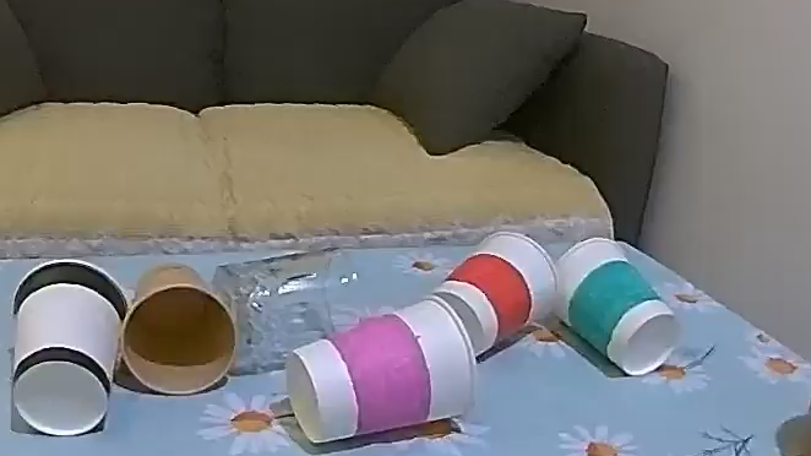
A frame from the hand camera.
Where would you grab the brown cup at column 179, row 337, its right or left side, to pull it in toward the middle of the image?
Right.
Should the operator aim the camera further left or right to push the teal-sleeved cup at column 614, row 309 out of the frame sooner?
Left.
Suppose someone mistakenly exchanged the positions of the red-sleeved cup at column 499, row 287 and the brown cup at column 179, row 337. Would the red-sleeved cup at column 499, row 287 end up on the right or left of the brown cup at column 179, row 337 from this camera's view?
Left.
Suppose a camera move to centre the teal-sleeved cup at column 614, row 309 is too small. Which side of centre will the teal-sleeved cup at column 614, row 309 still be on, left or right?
Right.
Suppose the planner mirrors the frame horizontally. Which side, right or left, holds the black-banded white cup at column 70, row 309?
Right.
